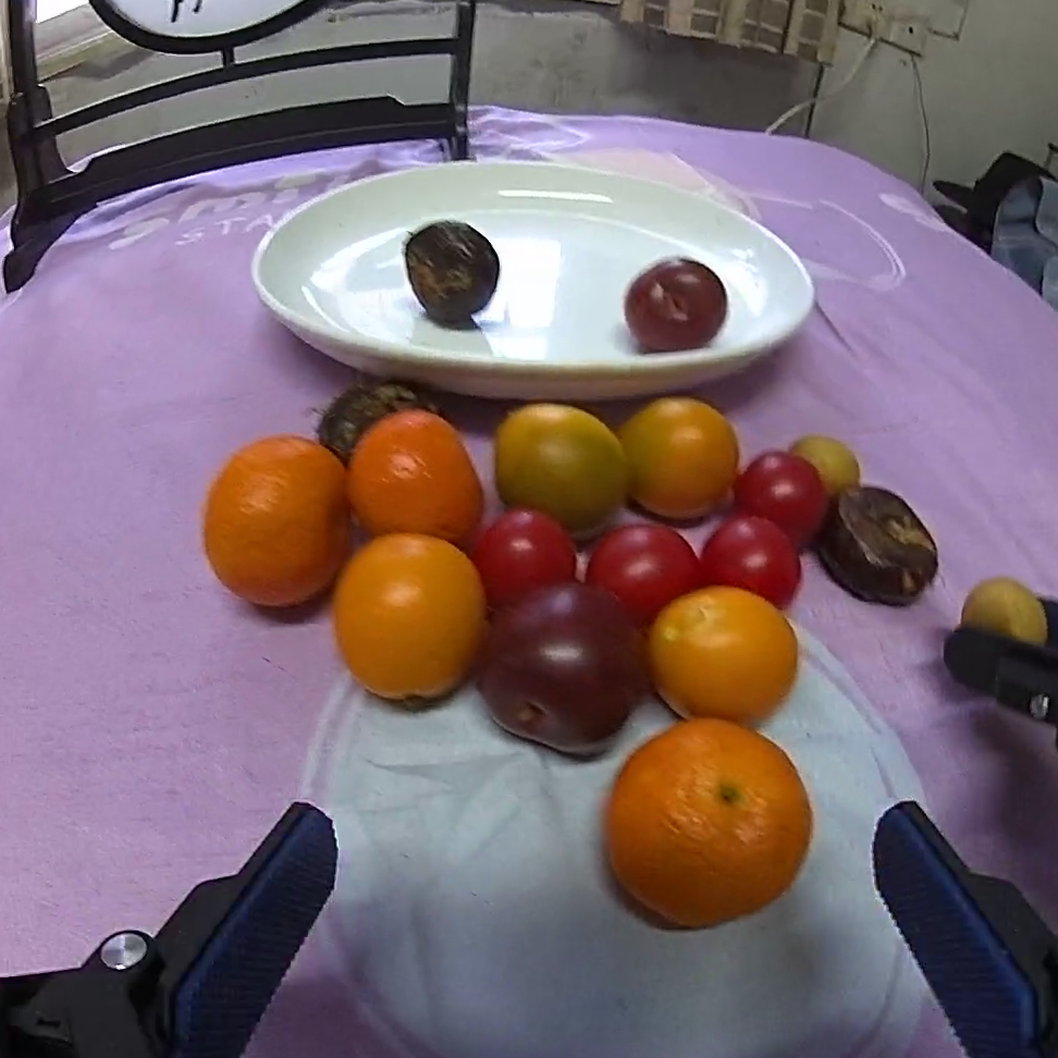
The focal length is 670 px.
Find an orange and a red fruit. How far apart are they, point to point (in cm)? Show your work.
Orange: at (706, 806), depth ~ 12.3 cm
Red fruit: at (749, 555), depth ~ 17.4 cm
Difference in the image plane ~ 5.6 cm
Depth difference = 17.4 - 12.3 = 5.1 cm
Straight-line distance = sqrt(difference in the image plane**2 + depth difference**2) = sqrt(5.6**2 + 5.1**2) = 7.6 cm
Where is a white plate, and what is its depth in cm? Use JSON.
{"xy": [573, 236], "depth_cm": 32.3}
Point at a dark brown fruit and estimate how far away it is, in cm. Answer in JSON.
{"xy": [875, 545], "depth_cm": 19.1}
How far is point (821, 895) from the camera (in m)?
0.146
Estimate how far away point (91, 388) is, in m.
0.218
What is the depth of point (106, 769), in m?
0.136
